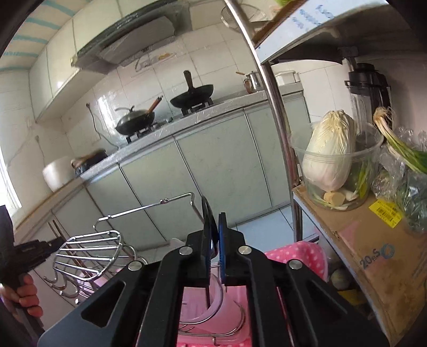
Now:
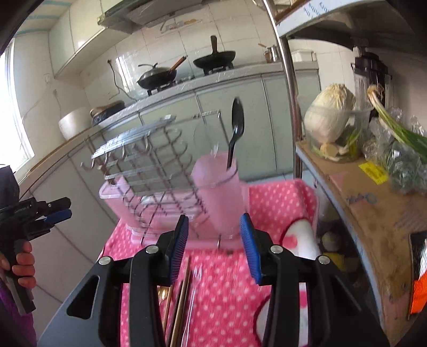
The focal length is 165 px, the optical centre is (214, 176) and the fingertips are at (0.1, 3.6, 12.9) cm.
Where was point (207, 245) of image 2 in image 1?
[201, 341]
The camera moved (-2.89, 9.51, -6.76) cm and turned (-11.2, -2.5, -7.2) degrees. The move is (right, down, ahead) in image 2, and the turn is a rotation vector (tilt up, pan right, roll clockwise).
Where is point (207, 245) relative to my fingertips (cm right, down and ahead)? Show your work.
Same point in image 1: (201, 341)
Lens distortion: too large to triangulate
Estimated depth ~ 27.1 cm
Right of the camera ~ -1.3 cm
Down from the camera ~ 12.1 cm
Offset = (right, down, depth) - fingertips = (-1.3, 12.1, 27.1) - (0.1, 3.6, 12.9) = (-1.4, 8.5, 14.2) cm
If I closed now, would that point be between the fingertips? no
